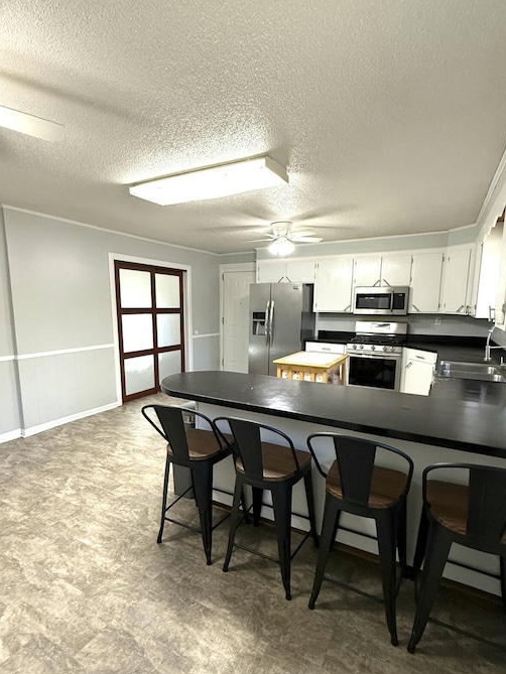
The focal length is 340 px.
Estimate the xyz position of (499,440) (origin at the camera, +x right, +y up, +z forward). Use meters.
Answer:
(1.00, -0.43, 1.34)

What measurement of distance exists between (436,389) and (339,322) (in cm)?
317

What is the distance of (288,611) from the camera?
5.06 ft

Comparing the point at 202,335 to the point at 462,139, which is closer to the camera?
the point at 462,139

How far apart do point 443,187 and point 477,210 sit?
964mm

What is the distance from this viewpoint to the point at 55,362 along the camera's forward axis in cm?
400

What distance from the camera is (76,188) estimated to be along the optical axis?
9.74 ft

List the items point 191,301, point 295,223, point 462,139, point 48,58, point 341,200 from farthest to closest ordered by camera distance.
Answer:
point 191,301
point 295,223
point 341,200
point 462,139
point 48,58

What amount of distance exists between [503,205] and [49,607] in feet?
11.4

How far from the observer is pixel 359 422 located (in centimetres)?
155

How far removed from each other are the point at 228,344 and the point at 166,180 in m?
4.12

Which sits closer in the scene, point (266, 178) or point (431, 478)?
point (431, 478)

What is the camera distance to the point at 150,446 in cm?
344

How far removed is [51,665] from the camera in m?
1.30

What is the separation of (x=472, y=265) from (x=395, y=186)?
2009mm

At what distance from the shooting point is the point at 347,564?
183 cm

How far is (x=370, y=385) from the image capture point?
4.54 metres

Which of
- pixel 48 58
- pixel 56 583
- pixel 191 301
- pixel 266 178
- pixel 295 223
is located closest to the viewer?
pixel 48 58

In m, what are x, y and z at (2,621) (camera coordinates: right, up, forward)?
(-1.18, -1.35, 1.50)

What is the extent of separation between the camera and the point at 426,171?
2563 millimetres

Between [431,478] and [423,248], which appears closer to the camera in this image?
[431,478]

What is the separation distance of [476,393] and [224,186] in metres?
2.28

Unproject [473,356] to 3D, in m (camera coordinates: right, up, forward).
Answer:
(2.49, -0.24, 3.81)
